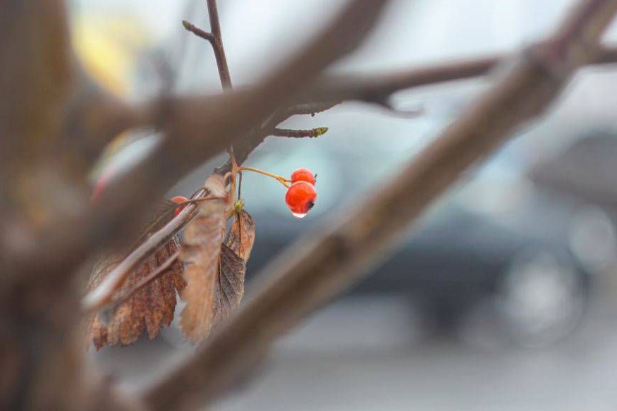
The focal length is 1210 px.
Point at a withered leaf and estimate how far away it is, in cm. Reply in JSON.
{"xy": [203, 261], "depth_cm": 32.0}
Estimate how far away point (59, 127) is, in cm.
28.0
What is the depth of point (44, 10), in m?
0.274
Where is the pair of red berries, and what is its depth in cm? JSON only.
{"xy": [301, 192], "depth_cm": 37.9}
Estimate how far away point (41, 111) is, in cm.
27.5
